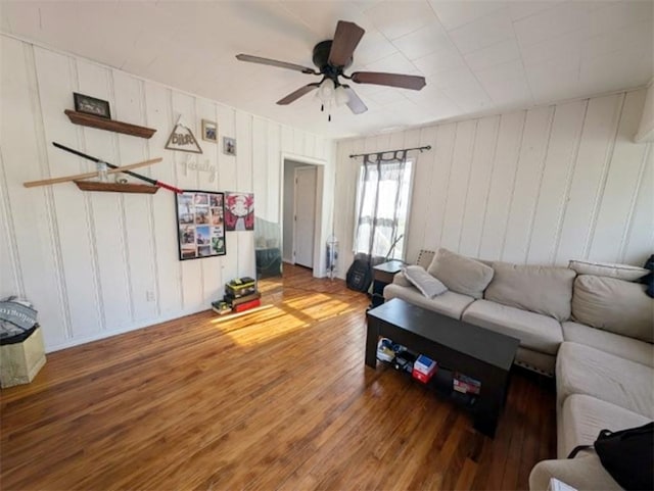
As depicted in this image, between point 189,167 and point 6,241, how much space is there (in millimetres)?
1507

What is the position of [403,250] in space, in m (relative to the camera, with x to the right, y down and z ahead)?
(1.12, 0.08, 3.63)

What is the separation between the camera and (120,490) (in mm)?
1199

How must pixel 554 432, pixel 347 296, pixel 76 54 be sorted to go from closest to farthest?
pixel 554 432, pixel 76 54, pixel 347 296

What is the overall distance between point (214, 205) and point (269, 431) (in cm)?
240

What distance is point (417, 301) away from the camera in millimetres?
2568

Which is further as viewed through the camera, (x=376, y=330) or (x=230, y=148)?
(x=230, y=148)

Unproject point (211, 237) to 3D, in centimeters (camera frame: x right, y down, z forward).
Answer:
(-142, -10, 303)

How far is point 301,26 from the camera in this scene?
1.55m

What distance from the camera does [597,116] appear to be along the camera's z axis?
2.26m

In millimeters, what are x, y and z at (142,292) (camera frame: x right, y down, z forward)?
(-1938, 494, 2600)

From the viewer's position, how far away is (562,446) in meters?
1.19

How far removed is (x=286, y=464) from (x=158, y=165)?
110 inches

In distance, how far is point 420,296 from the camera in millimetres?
2596

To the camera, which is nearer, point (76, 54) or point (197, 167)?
point (76, 54)

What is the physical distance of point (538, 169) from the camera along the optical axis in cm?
258

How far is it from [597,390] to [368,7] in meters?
2.46

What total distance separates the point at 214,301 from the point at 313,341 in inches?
58.2

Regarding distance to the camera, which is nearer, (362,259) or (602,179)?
(602,179)

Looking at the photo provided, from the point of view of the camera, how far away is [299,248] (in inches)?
209

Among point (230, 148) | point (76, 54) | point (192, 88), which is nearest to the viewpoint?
point (76, 54)

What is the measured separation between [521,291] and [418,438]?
5.73 ft

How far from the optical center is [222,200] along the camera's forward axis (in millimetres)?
3049
